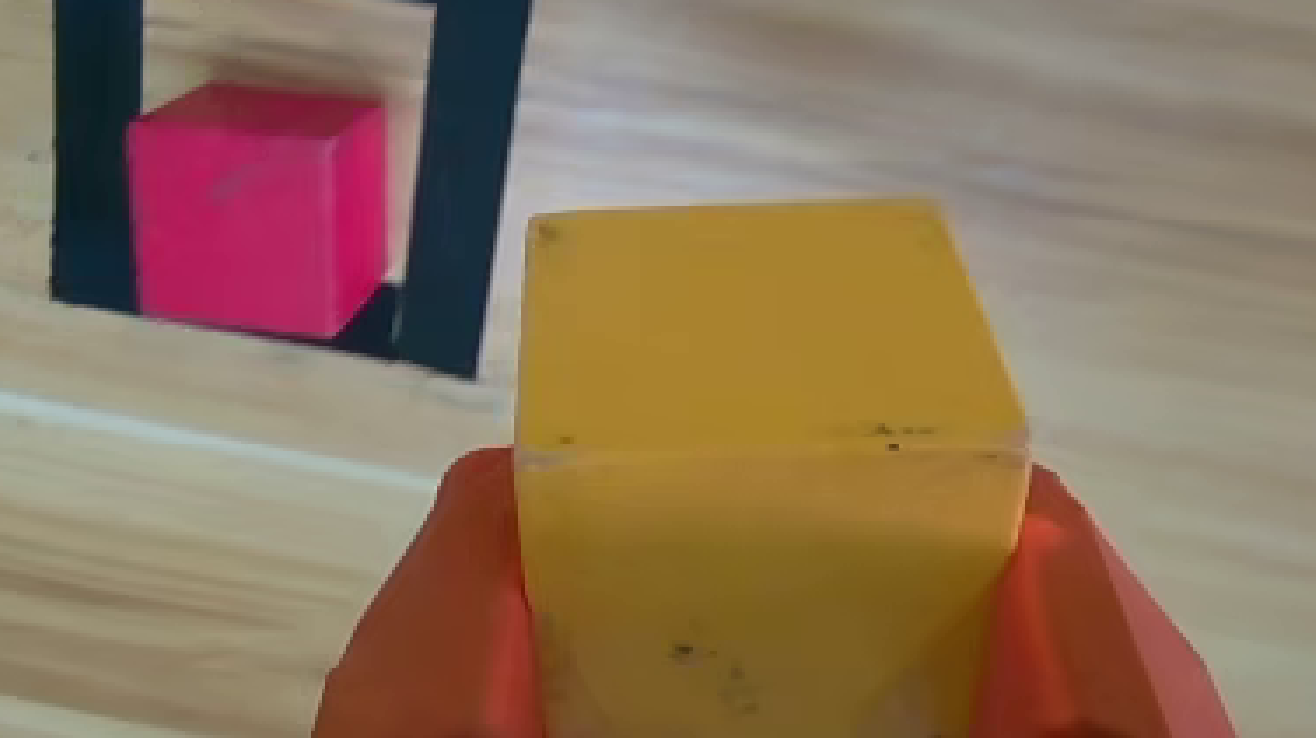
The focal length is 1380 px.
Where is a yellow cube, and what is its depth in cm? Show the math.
Pixel: (771, 414)
Edges: (520, 500), (1027, 477)
Size in pixels = √((1027 − 520)² + (500 − 477)²) = 508 px
Real size ≈ 4.2 cm
Depth = focal length × real size / size in pixels = 1380 × 4.2 / 508 = 11.4 cm
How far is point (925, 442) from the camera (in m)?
0.110
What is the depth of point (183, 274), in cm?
27.1
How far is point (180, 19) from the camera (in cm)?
29.1
